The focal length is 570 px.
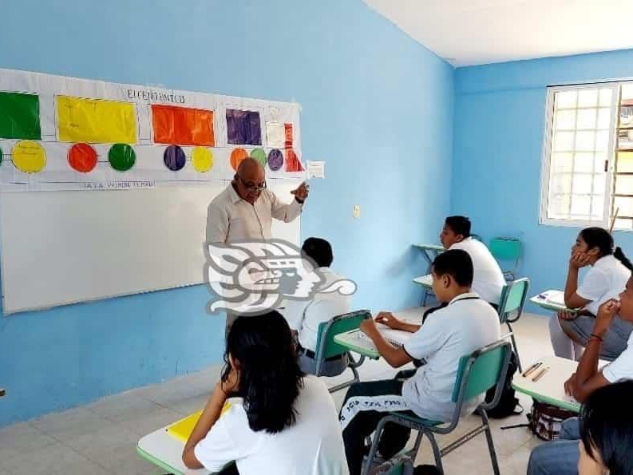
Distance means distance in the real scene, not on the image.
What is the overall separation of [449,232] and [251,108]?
1714 millimetres

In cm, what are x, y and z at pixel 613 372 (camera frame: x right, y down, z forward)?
(102, 46, 189)

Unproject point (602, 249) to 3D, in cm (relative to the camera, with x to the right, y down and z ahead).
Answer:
(171, 7, 329)

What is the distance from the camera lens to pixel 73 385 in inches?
137

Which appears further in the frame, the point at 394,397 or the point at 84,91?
the point at 84,91

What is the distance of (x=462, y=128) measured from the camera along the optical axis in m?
6.32

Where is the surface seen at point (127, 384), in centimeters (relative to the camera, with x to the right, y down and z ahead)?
(-121, 94, 374)

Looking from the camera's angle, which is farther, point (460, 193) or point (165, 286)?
point (460, 193)

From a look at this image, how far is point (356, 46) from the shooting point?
16.4ft

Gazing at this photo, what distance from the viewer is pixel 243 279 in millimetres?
4109

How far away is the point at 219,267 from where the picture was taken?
4044 millimetres

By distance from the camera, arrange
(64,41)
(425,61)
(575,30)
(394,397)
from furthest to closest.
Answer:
(425,61)
(575,30)
(64,41)
(394,397)

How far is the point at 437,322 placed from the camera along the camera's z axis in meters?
2.23

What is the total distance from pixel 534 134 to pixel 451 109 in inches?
39.3

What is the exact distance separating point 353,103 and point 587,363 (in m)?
3.51

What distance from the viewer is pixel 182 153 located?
3847 mm

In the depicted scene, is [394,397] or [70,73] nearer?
[394,397]

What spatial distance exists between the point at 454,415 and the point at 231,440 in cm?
111

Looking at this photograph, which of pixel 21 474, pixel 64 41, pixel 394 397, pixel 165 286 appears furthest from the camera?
pixel 165 286

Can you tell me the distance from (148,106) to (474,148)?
382 centimetres

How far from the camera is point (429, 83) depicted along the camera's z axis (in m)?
5.95

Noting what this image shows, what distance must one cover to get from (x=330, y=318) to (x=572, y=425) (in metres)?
1.25

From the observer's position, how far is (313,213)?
15.8 feet
